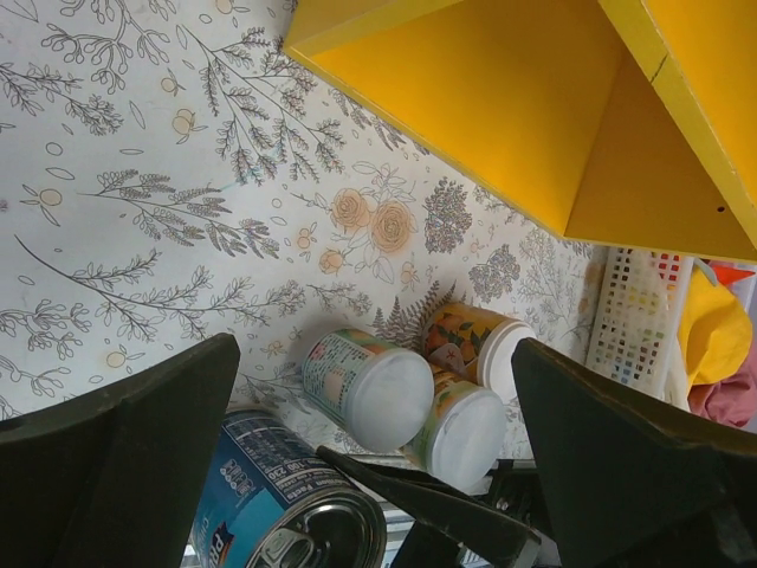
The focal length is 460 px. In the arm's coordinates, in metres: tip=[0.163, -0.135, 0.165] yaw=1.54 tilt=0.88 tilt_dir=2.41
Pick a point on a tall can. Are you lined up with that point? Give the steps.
Tall can: at (277, 508)
Spot straight below the gripper: (208, 268)
Gap right in the picture ≈ -0.011 m, after correcting for the viewing angle (in raw pixels, the point is right of the landing spot)
Gap up in the picture ≈ -0.094 m
Picture right, in the arm's axes = (cos(yaw), sin(yaw)) = (cos(1.54), sin(1.54)) = (0.031, 1.000)
Picture up, in the arm's axes = (-sin(yaw), cos(yaw)) = (-1.000, 0.031)
Move = gap right * picture right + gap up * picture up = -0.011 * (0.031, 1.000) + (-0.094) * (-1.000, 0.031) = (0.094, -0.014) m
New position = tip + move = (0.163, -0.135) + (0.094, -0.014) = (0.257, -0.149) m
Length of the move = sqrt(0.094^2 + (-0.014)^2) = 0.095 m
Lined up (within 0.02 m)? 0.095 >= 0.02, so no
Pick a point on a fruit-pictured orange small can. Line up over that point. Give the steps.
Fruit-pictured orange small can: at (468, 340)
Spot straight below the gripper: (208, 268)
Gap right in the picture ≈ 0.177 m
Gap up in the picture ≈ -0.072 m
Picture right, in the arm's axes = (cos(yaw), sin(yaw)) = (cos(1.54), sin(1.54)) = (0.031, 1.000)
Picture up, in the arm's axes = (-sin(yaw), cos(yaw)) = (-1.000, 0.031)
Move = gap right * picture right + gap up * picture up = 0.177 * (0.031, 1.000) + (-0.072) * (-1.000, 0.031) = (0.077, 0.175) m
New position = tip + move = (0.163, -0.135) + (0.077, 0.175) = (0.240, 0.040) m
Length of the move = sqrt(0.077^2 + 0.175^2) = 0.191 m
Already lined up (within 0.02 m)? 0.191 >= 0.02, so no
